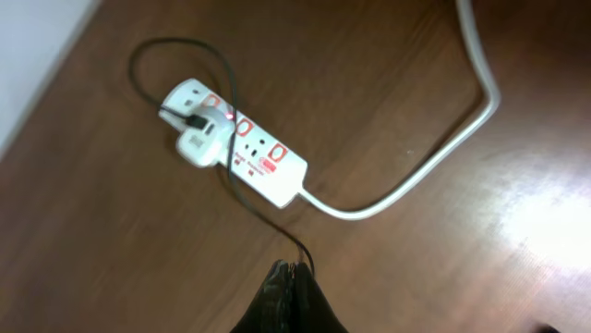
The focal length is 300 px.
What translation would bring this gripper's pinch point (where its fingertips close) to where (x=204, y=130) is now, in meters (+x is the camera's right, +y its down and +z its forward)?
(-0.102, -0.075, 0.251)

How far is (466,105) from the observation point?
0.368m

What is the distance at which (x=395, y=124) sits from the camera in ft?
1.241

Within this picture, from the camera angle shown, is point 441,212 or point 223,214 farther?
point 223,214

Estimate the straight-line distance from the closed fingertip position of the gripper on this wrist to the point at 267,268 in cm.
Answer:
32.0

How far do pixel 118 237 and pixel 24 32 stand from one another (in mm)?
291

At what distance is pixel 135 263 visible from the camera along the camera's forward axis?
0.420 metres

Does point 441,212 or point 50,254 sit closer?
point 441,212

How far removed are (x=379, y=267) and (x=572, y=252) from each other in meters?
0.226

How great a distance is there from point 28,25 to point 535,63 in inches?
24.98

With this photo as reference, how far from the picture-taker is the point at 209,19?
16.20 inches

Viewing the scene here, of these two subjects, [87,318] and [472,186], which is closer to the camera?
[472,186]

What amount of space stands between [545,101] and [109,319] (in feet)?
2.108

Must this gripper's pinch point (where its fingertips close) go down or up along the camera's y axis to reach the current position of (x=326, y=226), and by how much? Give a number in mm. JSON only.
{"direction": "down", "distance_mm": 43}

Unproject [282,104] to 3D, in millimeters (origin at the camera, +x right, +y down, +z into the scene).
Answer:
(-14, -80, 397)

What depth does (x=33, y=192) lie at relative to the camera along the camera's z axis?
441 millimetres

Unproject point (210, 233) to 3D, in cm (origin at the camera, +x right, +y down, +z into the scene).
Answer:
(-11.2, 9.2, 40.6)

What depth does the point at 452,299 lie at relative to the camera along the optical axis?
1.209ft

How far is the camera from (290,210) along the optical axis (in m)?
0.394

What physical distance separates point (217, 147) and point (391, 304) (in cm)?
29.1

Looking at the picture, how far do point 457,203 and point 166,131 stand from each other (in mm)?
393

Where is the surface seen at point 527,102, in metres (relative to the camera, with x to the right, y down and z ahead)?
(0.285, -0.077, 0.360)

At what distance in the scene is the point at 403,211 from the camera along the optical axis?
14.81 inches

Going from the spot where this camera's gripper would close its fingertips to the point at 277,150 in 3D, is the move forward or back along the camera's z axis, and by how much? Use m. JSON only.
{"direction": "forward", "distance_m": 0.276}

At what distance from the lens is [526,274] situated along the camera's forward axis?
14.12 inches
